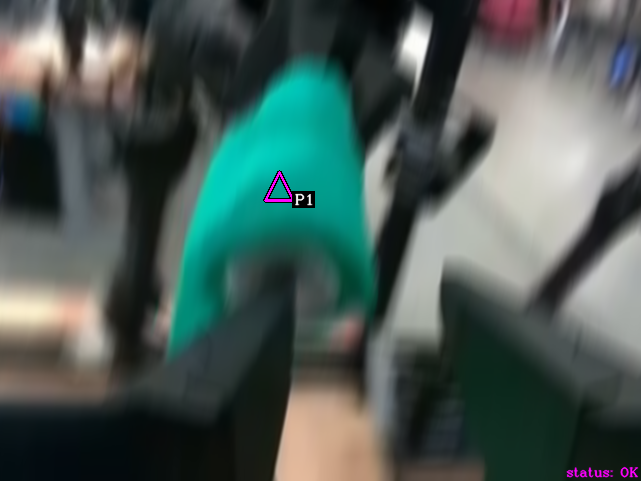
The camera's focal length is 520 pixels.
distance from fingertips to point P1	4 centimetres
